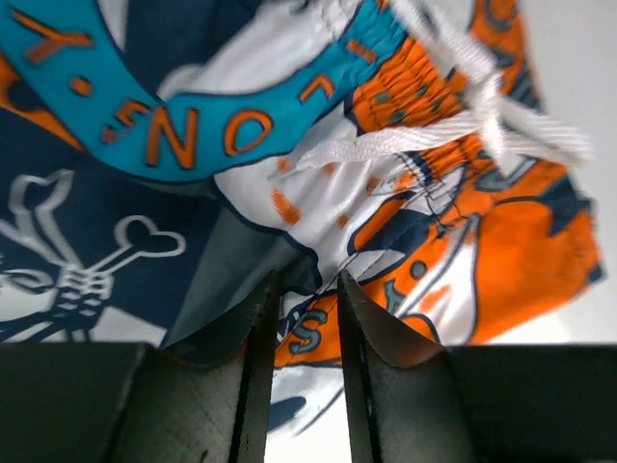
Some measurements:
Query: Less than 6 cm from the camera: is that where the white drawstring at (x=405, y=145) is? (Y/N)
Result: N
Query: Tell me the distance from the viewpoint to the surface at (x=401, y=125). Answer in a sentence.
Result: The surface at (x=401, y=125) lies at roughly 14.1 cm from the camera.
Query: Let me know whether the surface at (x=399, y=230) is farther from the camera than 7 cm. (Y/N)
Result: Y
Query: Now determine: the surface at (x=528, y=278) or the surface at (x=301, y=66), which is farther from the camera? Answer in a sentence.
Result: Comparing the surface at (x=301, y=66) and the surface at (x=528, y=278), the more distant object is the surface at (x=528, y=278).
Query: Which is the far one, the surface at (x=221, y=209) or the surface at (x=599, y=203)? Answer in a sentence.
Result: Measured from the camera, the farther of the surface at (x=221, y=209) and the surface at (x=599, y=203) is the surface at (x=599, y=203).
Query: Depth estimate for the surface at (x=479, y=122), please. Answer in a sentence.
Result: The surface at (x=479, y=122) is at a depth of 14.4 cm.
